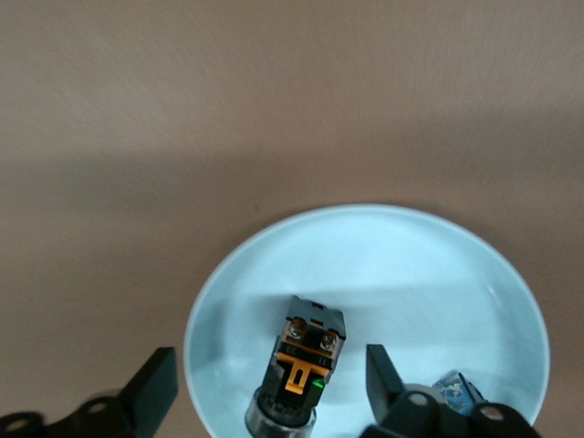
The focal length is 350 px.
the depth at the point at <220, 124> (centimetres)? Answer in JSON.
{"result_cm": 17.1}
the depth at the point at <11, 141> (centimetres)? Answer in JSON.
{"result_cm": 18.3}
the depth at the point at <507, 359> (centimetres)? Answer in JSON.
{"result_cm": 18.5}
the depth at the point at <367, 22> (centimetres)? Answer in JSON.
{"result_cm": 15.3}
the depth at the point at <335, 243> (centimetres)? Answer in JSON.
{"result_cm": 18.2}
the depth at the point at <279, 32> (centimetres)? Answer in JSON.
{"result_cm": 15.7}
